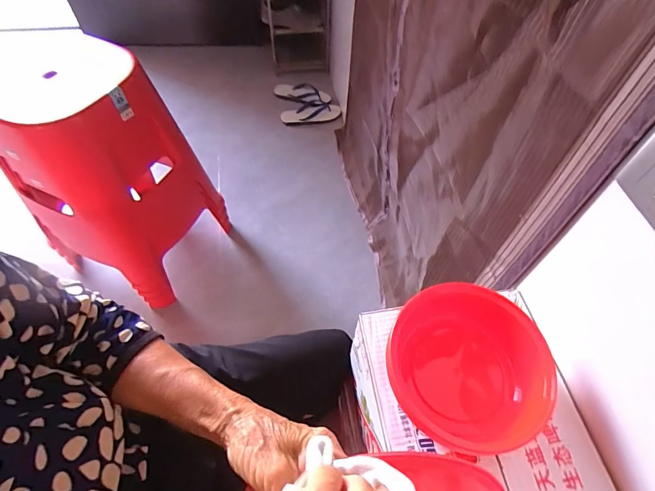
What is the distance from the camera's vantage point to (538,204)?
437 millimetres

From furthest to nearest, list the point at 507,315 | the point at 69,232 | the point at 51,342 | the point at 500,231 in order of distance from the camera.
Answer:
the point at 69,232 → the point at 500,231 → the point at 507,315 → the point at 51,342

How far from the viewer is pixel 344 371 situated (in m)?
0.554

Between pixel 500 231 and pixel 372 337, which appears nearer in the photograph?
pixel 372 337

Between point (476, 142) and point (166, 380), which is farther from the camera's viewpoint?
point (476, 142)

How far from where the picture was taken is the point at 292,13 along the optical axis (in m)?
1.619

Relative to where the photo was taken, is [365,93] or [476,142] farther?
[365,93]

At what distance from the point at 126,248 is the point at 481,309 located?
867mm

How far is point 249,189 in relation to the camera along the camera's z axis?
1.383 metres

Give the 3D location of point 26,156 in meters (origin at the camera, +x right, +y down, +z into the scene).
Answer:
(-0.564, -0.169, 0.747)

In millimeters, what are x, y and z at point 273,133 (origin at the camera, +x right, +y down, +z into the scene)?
(-224, -473, 1605)

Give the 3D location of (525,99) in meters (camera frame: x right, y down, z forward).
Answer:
(0.241, -0.179, 0.447)

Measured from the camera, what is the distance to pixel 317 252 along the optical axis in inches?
50.10

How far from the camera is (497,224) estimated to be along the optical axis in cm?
54.0

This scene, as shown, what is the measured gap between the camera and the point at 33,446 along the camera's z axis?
0.247m

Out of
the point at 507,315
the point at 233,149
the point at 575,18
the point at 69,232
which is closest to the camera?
the point at 575,18

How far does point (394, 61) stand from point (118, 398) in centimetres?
78.0

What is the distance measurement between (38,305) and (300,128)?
1.426m

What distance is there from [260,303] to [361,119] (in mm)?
771

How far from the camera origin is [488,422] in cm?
40.0

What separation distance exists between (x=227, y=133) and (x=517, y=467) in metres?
1.513

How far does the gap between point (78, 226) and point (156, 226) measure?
6.90 inches

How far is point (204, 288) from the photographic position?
45.33 inches
